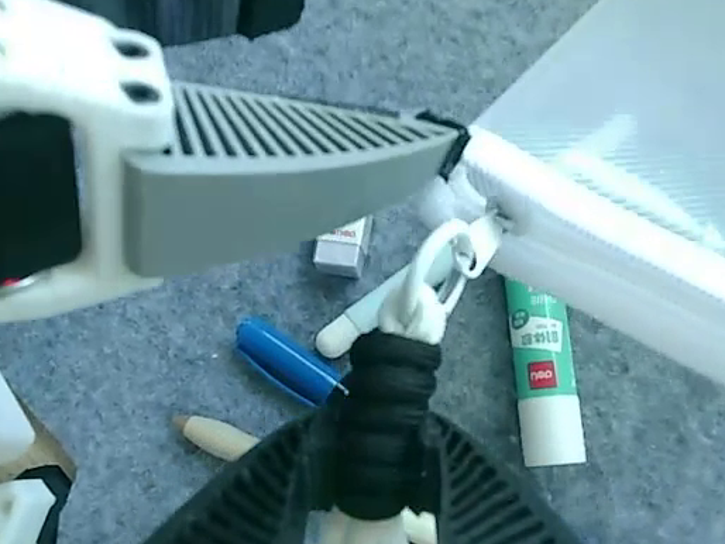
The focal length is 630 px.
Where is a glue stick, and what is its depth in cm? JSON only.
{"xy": [550, 422], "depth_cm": 19.9}
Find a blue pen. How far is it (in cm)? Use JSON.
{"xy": [296, 371], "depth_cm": 21.3}
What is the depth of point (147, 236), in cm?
9.1
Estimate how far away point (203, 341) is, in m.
0.226
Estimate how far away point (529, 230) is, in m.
0.147
